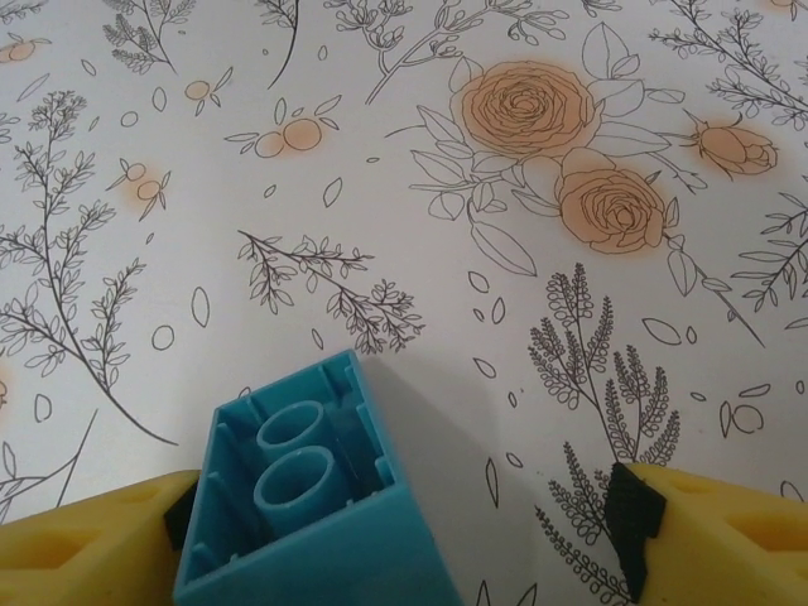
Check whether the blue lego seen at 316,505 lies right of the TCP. No
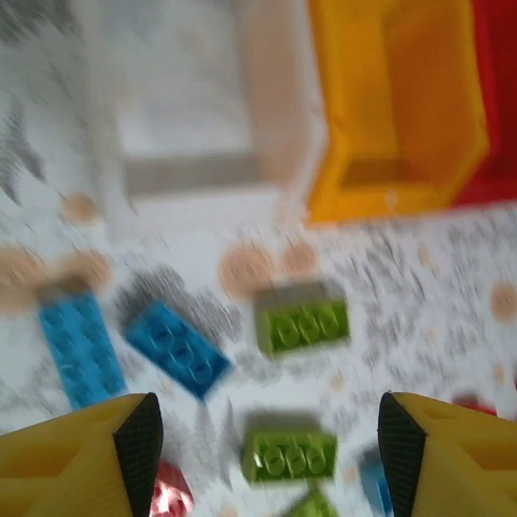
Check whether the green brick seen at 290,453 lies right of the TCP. Yes
